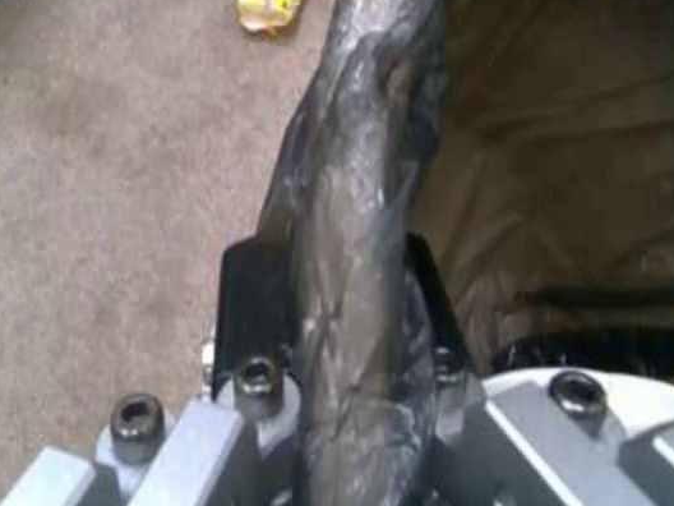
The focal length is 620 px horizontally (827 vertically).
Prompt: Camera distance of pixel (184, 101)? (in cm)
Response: about 62.0 cm

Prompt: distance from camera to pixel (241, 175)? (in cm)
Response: about 58.3 cm

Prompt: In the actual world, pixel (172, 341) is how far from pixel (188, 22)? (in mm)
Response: about 306 mm

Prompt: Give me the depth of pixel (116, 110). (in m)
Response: about 0.605 m

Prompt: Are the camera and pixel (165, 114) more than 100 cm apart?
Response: nope

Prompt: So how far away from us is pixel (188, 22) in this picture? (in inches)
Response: about 26.6 in

